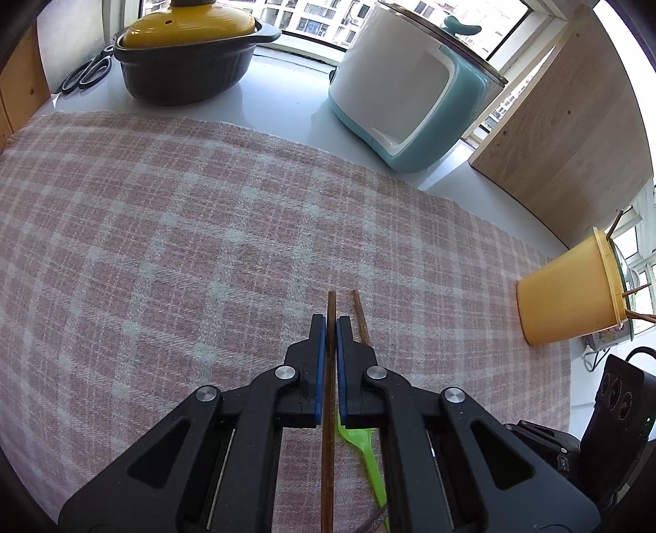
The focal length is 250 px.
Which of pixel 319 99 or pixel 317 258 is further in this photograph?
pixel 319 99

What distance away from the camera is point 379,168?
0.242 m

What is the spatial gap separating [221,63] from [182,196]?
0.137m

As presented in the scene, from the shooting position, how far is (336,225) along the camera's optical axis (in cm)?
19.2

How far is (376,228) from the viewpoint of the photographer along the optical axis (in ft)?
0.667

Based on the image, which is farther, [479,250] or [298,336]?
[479,250]

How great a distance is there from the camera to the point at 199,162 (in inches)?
6.70

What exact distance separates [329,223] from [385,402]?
14.2 centimetres

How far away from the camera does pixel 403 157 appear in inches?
7.93

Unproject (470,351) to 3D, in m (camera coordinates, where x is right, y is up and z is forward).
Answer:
(0.128, -0.084, 0.192)

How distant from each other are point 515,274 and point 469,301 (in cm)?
12.7

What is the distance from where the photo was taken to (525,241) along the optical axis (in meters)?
0.328

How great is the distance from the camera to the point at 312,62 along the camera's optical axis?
1.001ft

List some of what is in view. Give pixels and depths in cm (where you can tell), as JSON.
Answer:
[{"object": "yellow utensil cup", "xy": [568, 295]}, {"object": "brown chopstick", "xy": [329, 410]}, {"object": "wooden board", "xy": [574, 111]}, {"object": "yellow lid", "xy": [198, 27]}, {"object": "cloth", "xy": [164, 230], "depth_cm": 14.2}]

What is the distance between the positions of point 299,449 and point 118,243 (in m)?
0.176

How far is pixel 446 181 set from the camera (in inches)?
11.30

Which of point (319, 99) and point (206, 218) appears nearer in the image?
point (206, 218)

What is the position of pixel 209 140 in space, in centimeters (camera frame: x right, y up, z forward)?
(-10.2, 10.2, 18.2)
